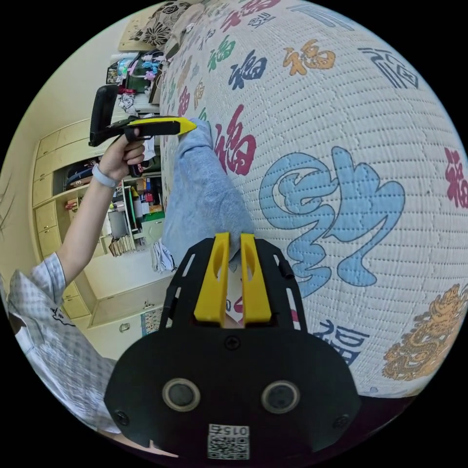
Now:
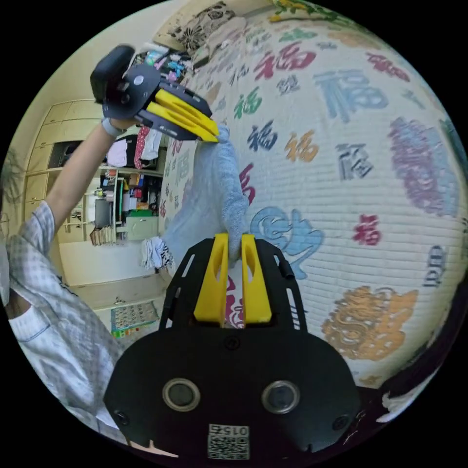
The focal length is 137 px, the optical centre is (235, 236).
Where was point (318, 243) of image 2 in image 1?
[395, 210]
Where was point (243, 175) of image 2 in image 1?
[232, 126]
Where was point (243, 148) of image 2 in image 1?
[226, 93]
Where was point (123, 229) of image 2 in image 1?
[140, 235]
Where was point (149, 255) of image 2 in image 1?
[158, 259]
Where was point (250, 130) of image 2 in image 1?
[230, 71]
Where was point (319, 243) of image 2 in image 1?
[397, 211]
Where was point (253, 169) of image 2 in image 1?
[245, 110]
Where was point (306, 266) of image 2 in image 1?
[375, 260]
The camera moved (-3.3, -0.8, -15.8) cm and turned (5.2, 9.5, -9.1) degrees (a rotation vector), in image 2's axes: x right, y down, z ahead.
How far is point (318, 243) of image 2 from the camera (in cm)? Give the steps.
Same point in image 1: (395, 210)
Lens distortion: too large to triangulate
Depth ≈ 26.1 cm
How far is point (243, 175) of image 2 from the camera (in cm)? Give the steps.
Same point in image 1: (232, 126)
Lens distortion: too large to triangulate
Depth ≈ 38.8 cm
